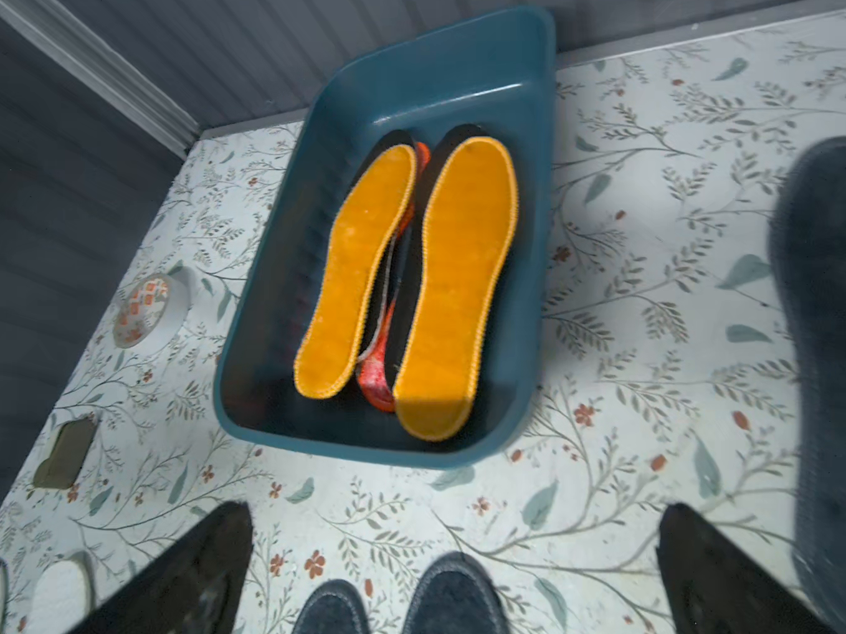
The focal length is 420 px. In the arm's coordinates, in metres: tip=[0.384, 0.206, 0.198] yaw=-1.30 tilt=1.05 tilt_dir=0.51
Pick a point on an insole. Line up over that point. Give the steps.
Insole: pixel (365, 221)
Where the gripper would land: (584, 547)
Gap right in the image ≈ -0.148 m
Gap up in the image ≈ 0.233 m
Image right, in the arm's axes = (cos(yaw), sin(yaw)) = (cos(-1.30), sin(-1.30)) = (0.267, -0.964)
Image up, in the arm's axes = (-sin(yaw), cos(yaw)) = (0.964, 0.267)
Move = gap right · image right + gap up · image up = -0.148 · (0.267, -0.964) + 0.233 · (0.964, 0.267) = (0.185, 0.205) m
New position = tip + move = (0.384, 0.206) + (0.185, 0.205) = (0.569, 0.411) m
Length of the move = √(0.185² + 0.205²) = 0.276 m
Lined up to begin with (within 0.02 m)? 0.276 ≥ 0.02, so no
